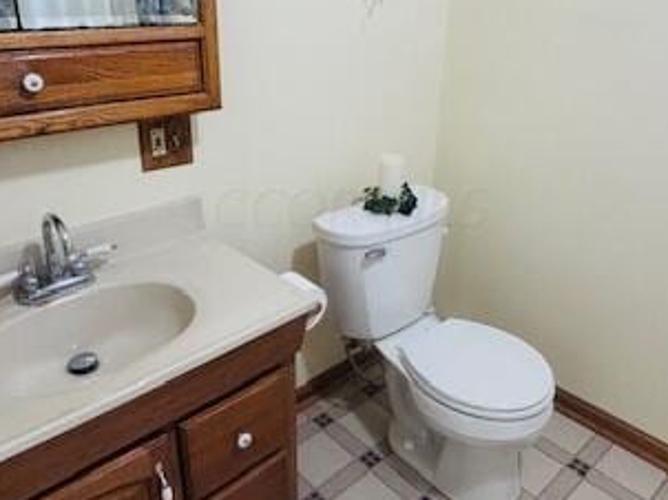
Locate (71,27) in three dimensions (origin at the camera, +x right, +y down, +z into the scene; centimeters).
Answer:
(-47, -40, 106)

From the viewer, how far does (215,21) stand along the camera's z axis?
1220 millimetres

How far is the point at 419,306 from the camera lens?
5.76 feet

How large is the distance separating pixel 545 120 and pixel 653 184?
0.34 meters

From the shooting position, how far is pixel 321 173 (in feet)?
5.64

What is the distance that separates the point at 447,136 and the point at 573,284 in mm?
618

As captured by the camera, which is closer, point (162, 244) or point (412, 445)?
point (162, 244)

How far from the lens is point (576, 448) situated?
1.87 metres

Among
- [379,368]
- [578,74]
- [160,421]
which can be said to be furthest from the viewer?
[379,368]

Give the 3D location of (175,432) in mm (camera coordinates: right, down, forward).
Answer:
(-288, 328, 1138)

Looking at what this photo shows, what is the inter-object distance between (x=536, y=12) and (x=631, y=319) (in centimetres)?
91

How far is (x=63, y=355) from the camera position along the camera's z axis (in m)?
1.23

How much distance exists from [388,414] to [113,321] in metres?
1.03

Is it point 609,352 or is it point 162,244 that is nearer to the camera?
point 162,244

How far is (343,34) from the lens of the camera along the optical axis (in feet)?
5.18

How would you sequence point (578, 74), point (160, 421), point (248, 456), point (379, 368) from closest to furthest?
point (160, 421) < point (248, 456) < point (578, 74) < point (379, 368)

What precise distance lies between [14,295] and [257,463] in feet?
2.00

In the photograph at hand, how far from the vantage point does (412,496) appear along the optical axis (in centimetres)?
172

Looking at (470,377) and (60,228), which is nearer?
(60,228)

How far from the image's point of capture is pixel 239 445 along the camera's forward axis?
1.27 meters

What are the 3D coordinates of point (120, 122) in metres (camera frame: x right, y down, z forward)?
(-0.41, -0.25, 1.15)

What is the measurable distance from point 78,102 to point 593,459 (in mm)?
1697

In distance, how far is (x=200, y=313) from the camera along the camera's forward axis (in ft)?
3.84
